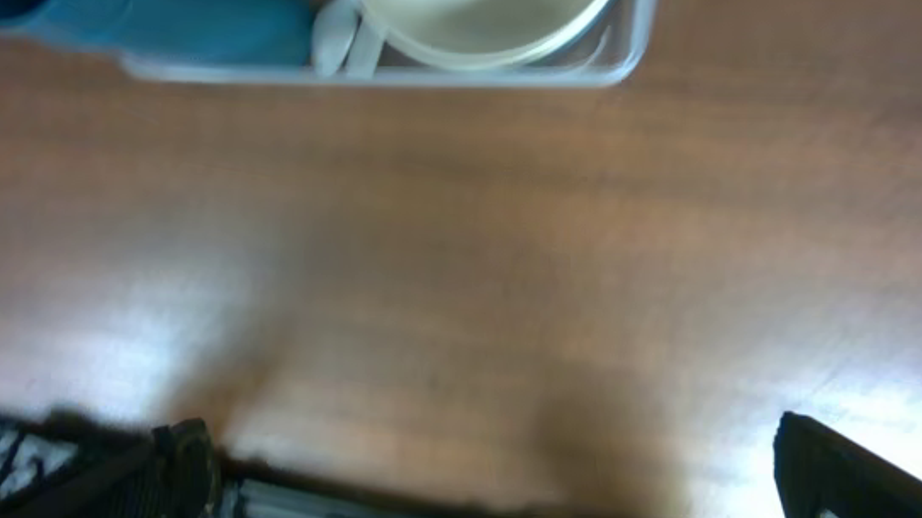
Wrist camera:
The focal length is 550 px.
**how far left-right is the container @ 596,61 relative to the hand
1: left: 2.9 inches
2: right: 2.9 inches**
2

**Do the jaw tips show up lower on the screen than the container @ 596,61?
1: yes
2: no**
1

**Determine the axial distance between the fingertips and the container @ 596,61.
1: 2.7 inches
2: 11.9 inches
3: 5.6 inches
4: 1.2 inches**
2

